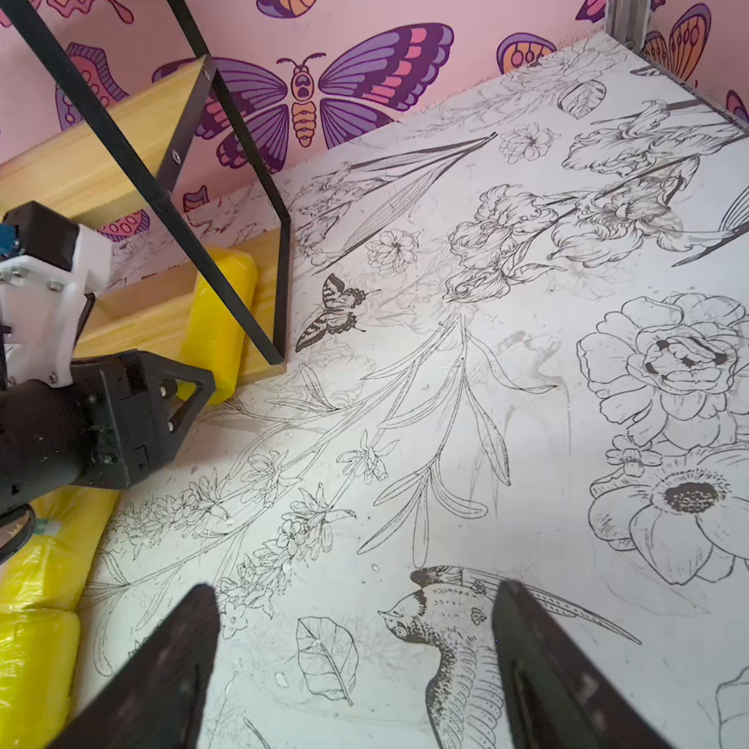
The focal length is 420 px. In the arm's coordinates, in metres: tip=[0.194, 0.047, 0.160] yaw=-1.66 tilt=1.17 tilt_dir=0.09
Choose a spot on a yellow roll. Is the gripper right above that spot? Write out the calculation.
Yellow roll: at (212, 347)
Where the gripper would land: (474, 674)
Offset right in the image ≈ -0.168 m
Offset up in the image ≈ 0.205 m
Image right, in the arm's axes = (cos(yaw), sin(yaw)) = (cos(-1.66), sin(-1.66)) = (-0.089, -0.996)
Image up, in the arm's axes = (-sin(yaw), cos(yaw)) = (0.996, -0.089)
Move = offset right × image right + offset up × image up = -0.168 × (-0.089, -0.996) + 0.205 × (0.996, -0.089) = (0.219, 0.149) m
New position = tip + move = (0.194, 0.047) + (0.219, 0.149) = (0.413, 0.196) m
Distance to move = √(0.219² + 0.149²) = 0.265 m
Lined up (within 0.02 m)? 0.265 ≥ 0.02, so no
